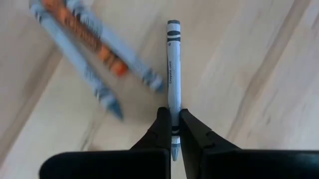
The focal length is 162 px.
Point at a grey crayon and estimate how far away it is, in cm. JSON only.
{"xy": [173, 65], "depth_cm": 9.8}
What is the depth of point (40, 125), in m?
0.101
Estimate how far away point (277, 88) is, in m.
0.108
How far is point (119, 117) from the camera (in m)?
0.103
